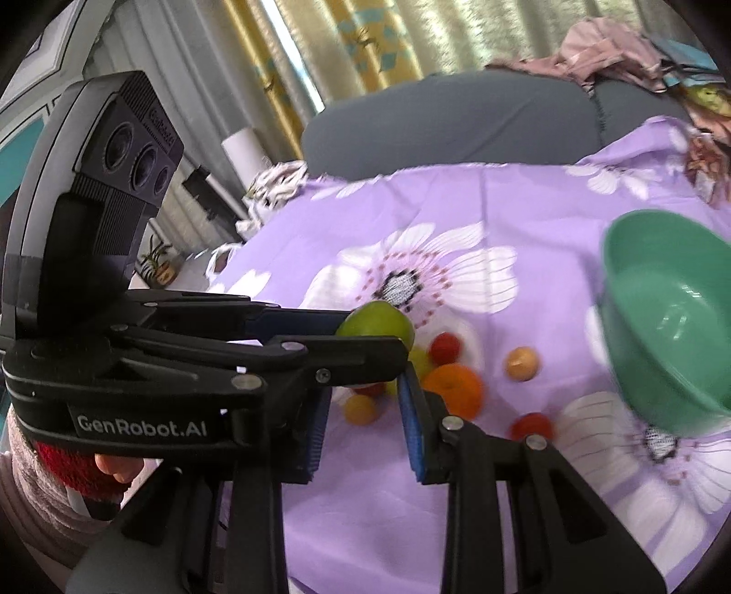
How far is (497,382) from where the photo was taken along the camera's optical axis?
0.189 metres

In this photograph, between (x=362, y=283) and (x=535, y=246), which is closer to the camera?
(x=535, y=246)

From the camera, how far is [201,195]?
116.7cm

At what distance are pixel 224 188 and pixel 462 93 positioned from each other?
4.082ft

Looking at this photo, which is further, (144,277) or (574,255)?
(144,277)

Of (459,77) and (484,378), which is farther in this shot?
(459,77)

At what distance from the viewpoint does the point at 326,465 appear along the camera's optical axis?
17.7 cm

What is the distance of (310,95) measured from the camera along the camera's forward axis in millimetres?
888

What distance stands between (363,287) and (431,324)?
9.0cm

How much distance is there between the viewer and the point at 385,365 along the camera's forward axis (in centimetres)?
10.1

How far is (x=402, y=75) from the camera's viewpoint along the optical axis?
2.537 feet

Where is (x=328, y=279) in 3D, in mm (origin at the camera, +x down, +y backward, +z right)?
(-23, -319, -43)

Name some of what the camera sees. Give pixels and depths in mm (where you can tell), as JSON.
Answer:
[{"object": "purple flowered cloth", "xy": [503, 215], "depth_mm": 332}, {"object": "green fruit", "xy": [376, 321], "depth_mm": 117}, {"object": "green bowl", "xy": [667, 320]}]

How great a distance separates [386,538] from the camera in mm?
118

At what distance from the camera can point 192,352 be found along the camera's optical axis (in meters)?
0.064

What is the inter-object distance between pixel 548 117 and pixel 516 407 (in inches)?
21.91

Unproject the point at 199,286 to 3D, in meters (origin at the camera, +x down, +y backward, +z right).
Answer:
(-0.079, -1.522, -1.034)

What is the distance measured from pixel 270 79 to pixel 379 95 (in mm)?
678
